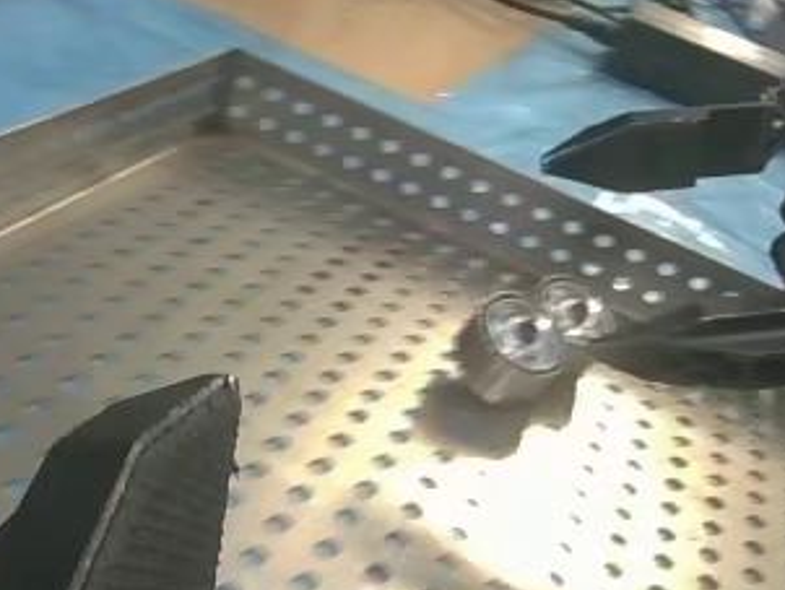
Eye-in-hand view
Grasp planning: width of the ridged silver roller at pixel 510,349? 4 cm wide.
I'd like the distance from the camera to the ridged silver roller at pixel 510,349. That's 34 cm.
